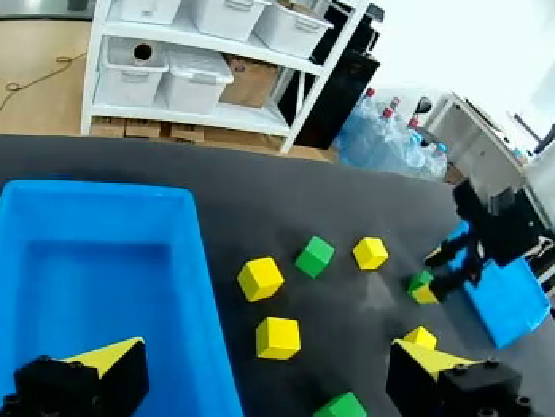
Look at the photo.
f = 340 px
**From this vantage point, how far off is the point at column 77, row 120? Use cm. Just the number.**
137

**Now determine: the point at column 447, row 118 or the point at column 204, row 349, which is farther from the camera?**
point at column 447, row 118

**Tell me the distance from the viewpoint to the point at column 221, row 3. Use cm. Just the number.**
118

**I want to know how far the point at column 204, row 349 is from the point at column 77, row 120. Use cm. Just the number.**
156

